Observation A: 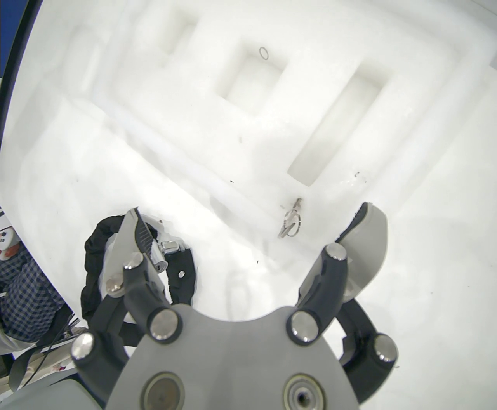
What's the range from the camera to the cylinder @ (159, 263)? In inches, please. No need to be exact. Somewhere near 8 inches.
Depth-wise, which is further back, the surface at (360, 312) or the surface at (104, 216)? the surface at (104, 216)
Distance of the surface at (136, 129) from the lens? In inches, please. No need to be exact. Roughly 8 inches from the viewpoint.
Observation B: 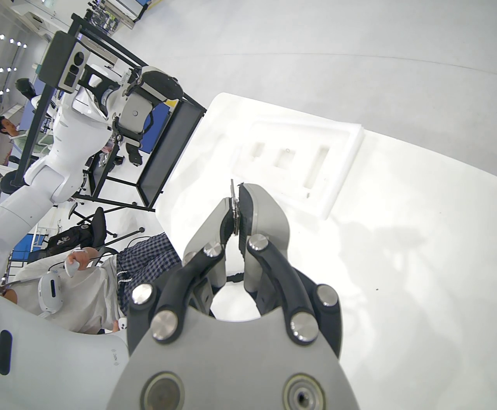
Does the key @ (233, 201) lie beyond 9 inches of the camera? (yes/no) No.
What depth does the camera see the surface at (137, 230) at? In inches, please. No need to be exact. Around 78 inches.
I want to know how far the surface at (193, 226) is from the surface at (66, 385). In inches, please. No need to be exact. ~18 inches
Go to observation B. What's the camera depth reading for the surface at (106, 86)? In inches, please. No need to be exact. 12 inches, roughly.
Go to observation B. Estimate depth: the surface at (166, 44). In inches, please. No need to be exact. Maybe 116 inches.
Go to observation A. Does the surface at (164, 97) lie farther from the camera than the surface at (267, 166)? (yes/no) Yes.
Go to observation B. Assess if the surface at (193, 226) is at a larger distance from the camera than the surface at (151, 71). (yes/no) Yes.
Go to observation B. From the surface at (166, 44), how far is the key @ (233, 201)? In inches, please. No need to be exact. Best guess: 159 inches.
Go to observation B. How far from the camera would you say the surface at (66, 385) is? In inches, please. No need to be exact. 11 inches.
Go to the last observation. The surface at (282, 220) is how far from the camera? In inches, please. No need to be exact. Roughly 4 inches.
